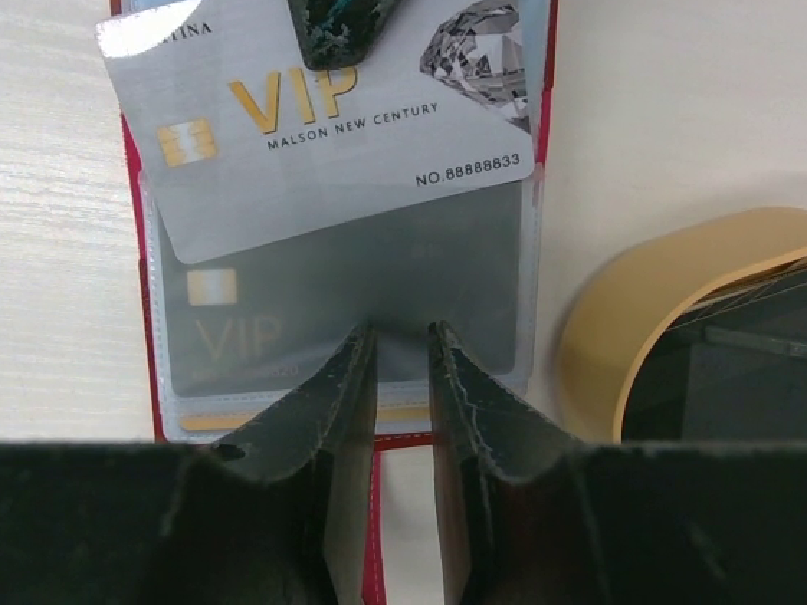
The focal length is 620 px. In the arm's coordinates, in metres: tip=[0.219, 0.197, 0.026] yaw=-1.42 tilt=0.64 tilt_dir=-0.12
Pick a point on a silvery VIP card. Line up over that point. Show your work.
Silvery VIP card: at (289, 151)
Spot straight below the gripper: (398, 328)
Gap right in the image ≈ -0.024 m
Gap up in the image ≈ 0.043 m
Image right, in the arm's axes = (cos(yaw), sin(yaw)) = (cos(-1.42), sin(-1.42)) = (0.150, -0.989)
Image up, in the arm's axes = (-sin(yaw), cos(yaw)) = (0.989, 0.150)
Move = gap right * image right + gap up * image up = -0.024 * (0.150, -0.989) + 0.043 * (0.989, 0.150) = (0.039, 0.030) m
Goal = tip + move = (0.219, 0.197) + (0.039, 0.030) = (0.258, 0.227) m
Distance to move = sqrt(0.039^2 + 0.030^2) = 0.049 m
Lined up already (within 0.02 m)? 0.049 >= 0.02, so no
